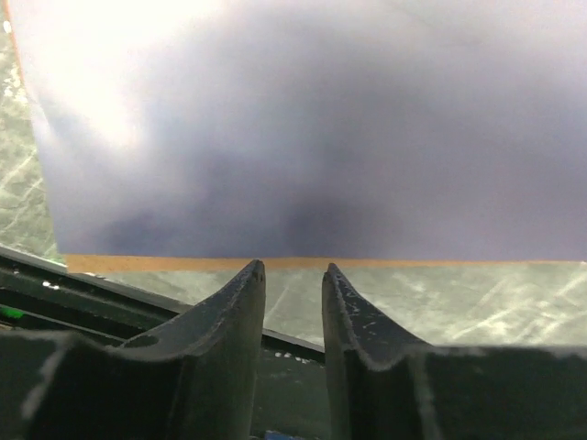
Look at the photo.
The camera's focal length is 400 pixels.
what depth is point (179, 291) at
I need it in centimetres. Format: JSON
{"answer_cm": 18.9}
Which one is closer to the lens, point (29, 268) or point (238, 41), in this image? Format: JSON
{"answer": "point (238, 41)"}
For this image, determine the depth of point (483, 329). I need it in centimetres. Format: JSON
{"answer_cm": 22.1}
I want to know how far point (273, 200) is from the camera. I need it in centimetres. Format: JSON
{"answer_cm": 17.0}
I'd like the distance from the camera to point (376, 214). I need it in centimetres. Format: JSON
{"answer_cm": 17.8}
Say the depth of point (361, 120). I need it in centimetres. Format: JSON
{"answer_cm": 15.8}
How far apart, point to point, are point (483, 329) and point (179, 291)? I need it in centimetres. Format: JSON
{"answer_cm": 16.8}
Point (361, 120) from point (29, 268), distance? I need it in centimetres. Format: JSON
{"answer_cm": 15.6}
